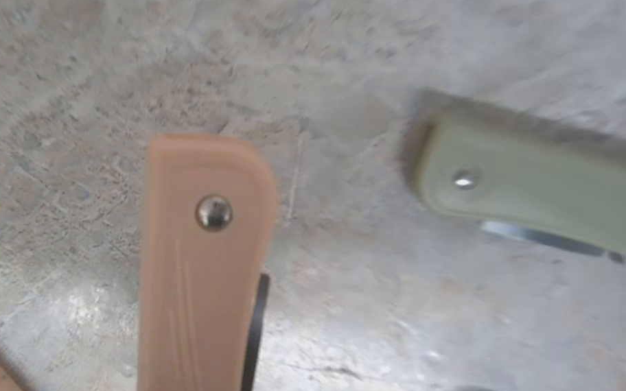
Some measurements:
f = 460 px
lens-to-olive knife at (621, 220) distance = 12.8 centimeters.
pixel (528, 335) range from camera = 14.2 centimeters.
straight-line distance pixel (528, 335) to the olive knife at (621, 220) = 3.5 centimeters.
pixel (471, 291) camera range = 13.6 centimeters.
pixel (362, 119) z distance from camera = 11.9 centimeters.
